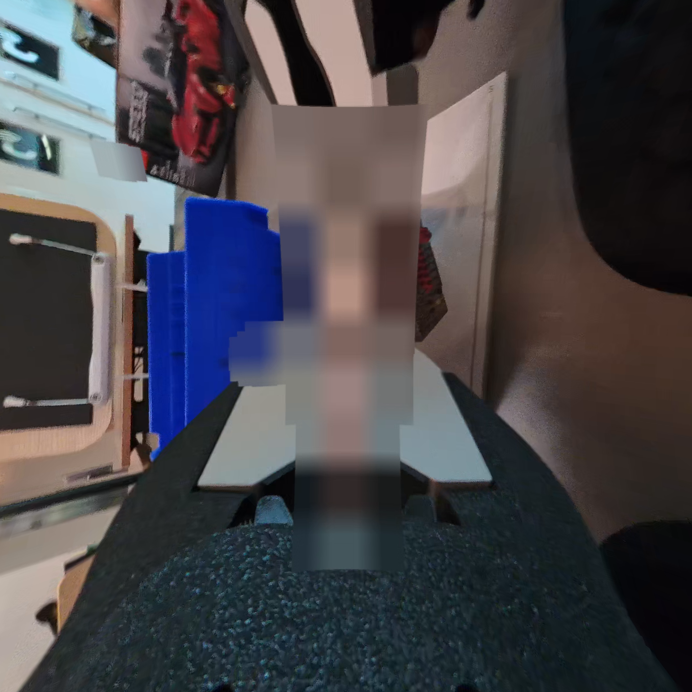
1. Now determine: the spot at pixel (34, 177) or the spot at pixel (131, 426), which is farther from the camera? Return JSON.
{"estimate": "spot at pixel (34, 177)"}
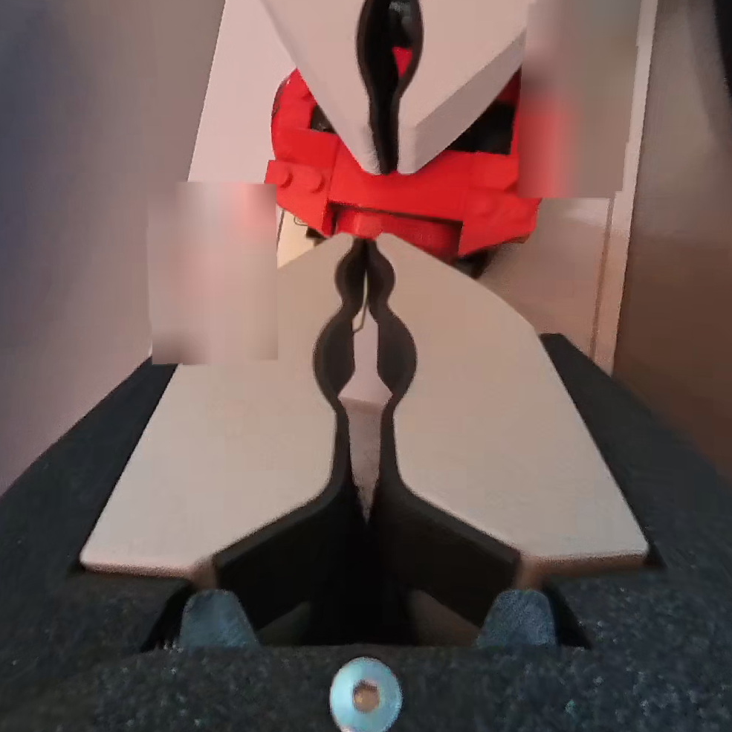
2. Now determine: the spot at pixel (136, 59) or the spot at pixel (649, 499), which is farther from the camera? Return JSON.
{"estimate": "spot at pixel (136, 59)"}
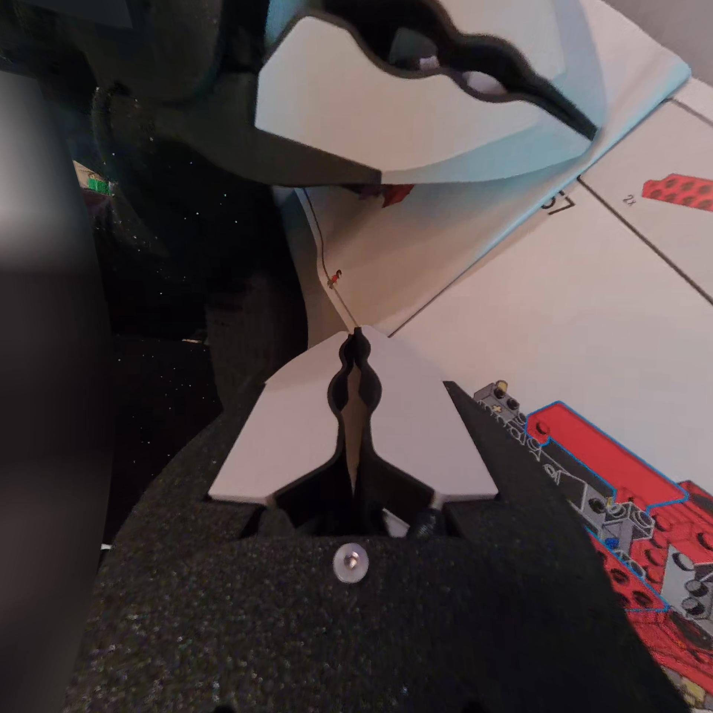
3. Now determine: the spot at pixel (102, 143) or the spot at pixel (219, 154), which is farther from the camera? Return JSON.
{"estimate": "spot at pixel (102, 143)"}
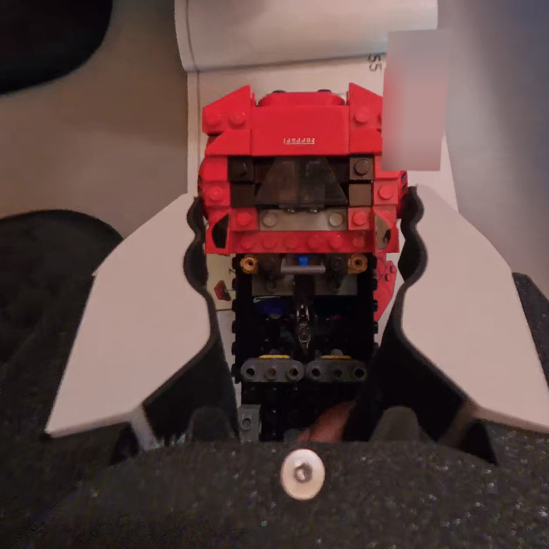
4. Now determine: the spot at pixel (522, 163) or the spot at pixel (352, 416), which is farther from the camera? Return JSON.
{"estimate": "spot at pixel (522, 163)"}
